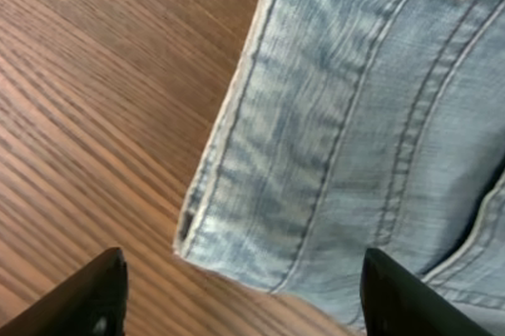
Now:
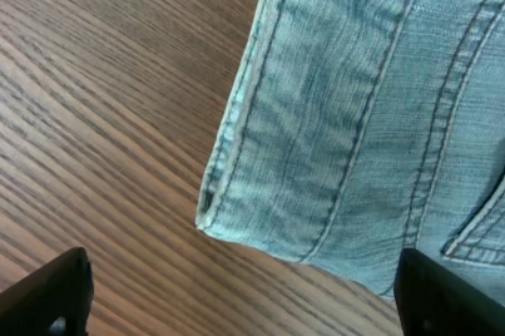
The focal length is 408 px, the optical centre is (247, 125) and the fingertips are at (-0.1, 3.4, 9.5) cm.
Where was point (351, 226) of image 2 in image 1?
[319, 261]
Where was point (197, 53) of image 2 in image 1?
[186, 77]
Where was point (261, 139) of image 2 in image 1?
[235, 177]
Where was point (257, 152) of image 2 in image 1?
[231, 189]
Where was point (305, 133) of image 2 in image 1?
[276, 172]
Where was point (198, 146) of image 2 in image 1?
[182, 167]
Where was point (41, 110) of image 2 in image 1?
[28, 124]
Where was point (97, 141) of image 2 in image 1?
[82, 157]
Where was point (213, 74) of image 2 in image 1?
[201, 99]
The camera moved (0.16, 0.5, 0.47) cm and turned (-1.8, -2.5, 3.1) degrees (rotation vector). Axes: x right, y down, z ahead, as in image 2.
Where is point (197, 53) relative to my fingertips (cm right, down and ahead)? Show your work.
Same point in image 1: (186, 77)
Lens distortion: small
Corrected for the turn = (186, 77) rotated by (1.8, 2.5, -3.1) degrees = (201, 67)
Disparity in y = 67 − 53 = 14 px
Pixels from centre = 67 − 125 = -58 px
Depth = (focal length × move down − pixels from centre × move ahead) ÷ disparity = (408 × 0.5 − (-58) × 0.47) ÷ 14 = (204 − (-27.26)) ÷ 14 = 231.26 ÷ 14 = 16.5 cm
Right of the camera = (x − centre x) × depth ÷ focal length = (197 − 247) × 16.5 ÷ 408 = -2.0 cm
Down from the camera = (y − centre y) × depth ÷ focal length = (53 − 125) × 16.5 ÷ 408 = -2.9 cm
From the fingertips = (right, down, depth) − fingertips = (-2.0, -2.9, 16.5) − (-0.1, 3.4, 9.5) = (-1.9, -6.3, 7.0) cm
Would closing now pinch that exact spot? no
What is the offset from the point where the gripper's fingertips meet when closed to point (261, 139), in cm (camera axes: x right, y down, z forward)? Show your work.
Same point in image 1: (235, 177)
Lens distortion: too large to triangulate
Depth ≈ 17.4 cm
Right of the camera = (x − centre x) × depth ÷ focal length = (261 − 247) × 17.4 ÷ 408 = 0.6 cm
Down from the camera = (y − centre y) × depth ÷ focal length = (139 − 125) × 17.4 ÷ 408 = 0.6 cm
From the fingertips = (right, down, depth) − fingertips = (0.6, 0.6, 17.4) − (-0.1, 3.4, 9.5) = (0.7, -2.8, 7.9) cm
Would closing now pinch that exact spot? no
